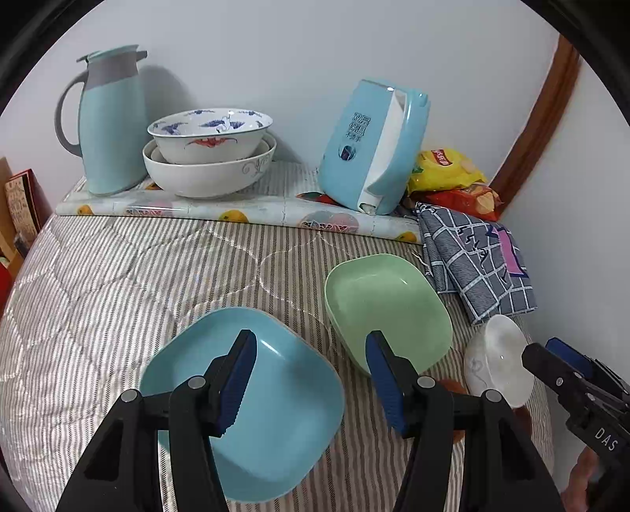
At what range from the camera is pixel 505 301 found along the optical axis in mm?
319

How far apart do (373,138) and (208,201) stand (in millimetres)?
228

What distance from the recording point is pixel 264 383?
0.18 meters

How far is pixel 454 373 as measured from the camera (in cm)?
23.8

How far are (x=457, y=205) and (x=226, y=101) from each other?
445 mm

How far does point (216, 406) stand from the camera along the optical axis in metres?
0.07

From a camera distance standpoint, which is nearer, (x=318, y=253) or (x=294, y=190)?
(x=318, y=253)

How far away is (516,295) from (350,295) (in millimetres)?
328

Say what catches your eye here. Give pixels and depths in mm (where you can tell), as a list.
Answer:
- blue kettle [374, 146]: 276 mm
- folded checked cloth [477, 260]
- teal thermos jug [112, 122]
- blue square plate [252, 410]: 169 mm
- green square plate [388, 311]: 270 mm

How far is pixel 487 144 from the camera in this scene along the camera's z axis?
0.40m

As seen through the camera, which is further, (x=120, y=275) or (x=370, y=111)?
(x=370, y=111)

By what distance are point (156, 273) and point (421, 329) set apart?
312 mm

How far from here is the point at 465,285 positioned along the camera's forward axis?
0.867 ft

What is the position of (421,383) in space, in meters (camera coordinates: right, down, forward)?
(0.039, 0.039, 0.074)

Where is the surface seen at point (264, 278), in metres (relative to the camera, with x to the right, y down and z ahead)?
(-0.050, 0.005, 0.258)

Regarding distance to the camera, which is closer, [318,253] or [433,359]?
[433,359]

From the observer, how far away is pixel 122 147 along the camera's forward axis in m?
0.23

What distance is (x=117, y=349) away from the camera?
0.553 ft
